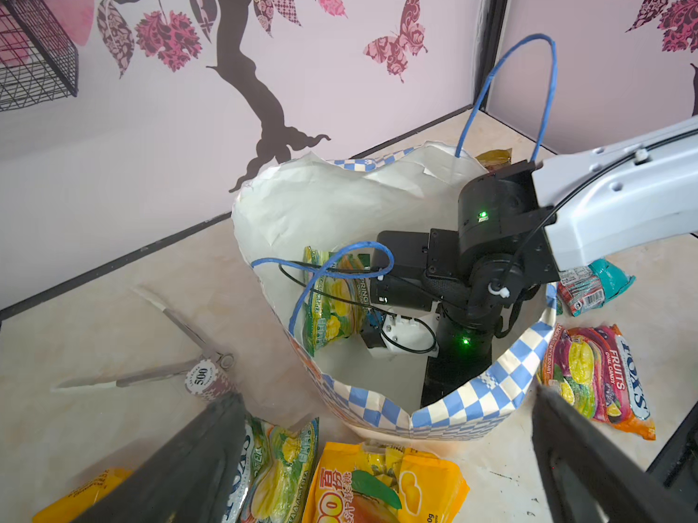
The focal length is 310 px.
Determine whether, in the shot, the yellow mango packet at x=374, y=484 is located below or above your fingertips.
Below

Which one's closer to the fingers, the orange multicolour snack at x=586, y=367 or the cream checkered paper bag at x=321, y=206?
The cream checkered paper bag

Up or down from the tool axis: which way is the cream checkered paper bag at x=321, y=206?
Down

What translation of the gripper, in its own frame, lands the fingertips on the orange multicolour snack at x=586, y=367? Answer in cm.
Right: 26.4 cm, down: 24.3 cm, forward: 22.7 cm

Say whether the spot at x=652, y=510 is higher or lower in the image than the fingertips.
Lower

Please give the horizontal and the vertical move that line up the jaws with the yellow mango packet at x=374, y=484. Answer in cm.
Left: 0.8 cm, down: 26.4 cm

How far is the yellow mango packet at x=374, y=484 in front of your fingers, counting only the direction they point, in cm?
Approximately 11.1 cm

